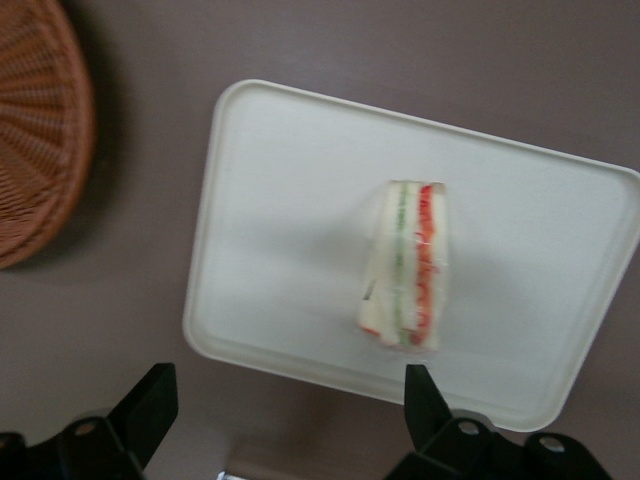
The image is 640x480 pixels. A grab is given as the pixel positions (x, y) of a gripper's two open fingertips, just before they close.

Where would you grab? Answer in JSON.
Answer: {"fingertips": [[363, 257], [453, 271]]}

